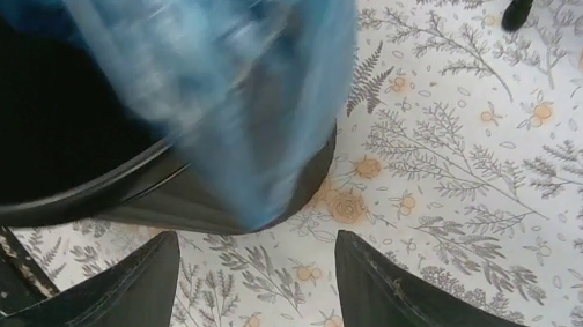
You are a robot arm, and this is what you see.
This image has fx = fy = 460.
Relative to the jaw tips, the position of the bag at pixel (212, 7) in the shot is higher.
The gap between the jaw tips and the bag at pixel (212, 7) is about 7.4 cm.
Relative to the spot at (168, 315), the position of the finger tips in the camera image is higher.
